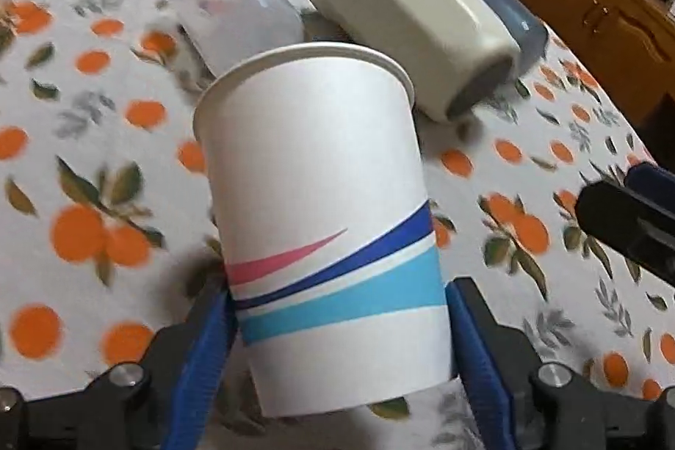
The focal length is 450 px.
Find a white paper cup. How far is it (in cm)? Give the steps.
Location: (308, 138)
Edges: (222, 246), (427, 205)
Size in the image = sqrt((427 - 222)^2 + (246 - 205)^2) = 209 px
Physical size: about 5.1 cm
Distance = focal length * physical size / size in the image = 450 * 5.1 / 209 = 11.0 cm
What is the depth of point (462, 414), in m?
0.157
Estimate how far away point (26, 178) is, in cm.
16.2
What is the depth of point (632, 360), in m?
0.198
